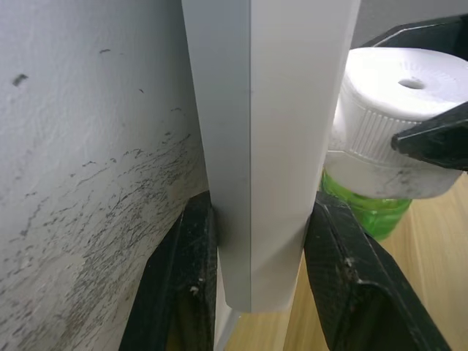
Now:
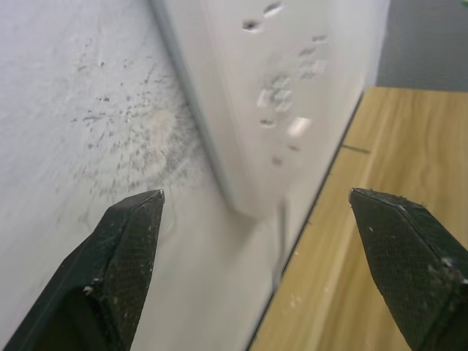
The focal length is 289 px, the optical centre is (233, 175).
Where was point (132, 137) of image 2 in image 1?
moved
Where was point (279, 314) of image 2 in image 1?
out of view
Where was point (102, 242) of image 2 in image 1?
on the gripper
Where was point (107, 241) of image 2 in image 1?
on the gripper
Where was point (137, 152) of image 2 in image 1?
moved
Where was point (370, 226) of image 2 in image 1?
on the gripper
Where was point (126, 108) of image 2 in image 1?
moved
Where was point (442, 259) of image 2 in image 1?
on the gripper
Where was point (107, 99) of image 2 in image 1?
moved
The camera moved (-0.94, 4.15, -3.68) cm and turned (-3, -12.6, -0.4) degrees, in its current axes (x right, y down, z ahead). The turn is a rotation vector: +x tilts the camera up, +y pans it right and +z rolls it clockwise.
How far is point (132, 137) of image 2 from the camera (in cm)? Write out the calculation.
Match in image 1: it moved, so can't triangulate
Depth ≈ 10.8 cm
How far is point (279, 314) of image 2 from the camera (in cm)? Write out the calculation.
Match in image 1: out of view, so can't triangulate
Depth ≈ 28.7 cm
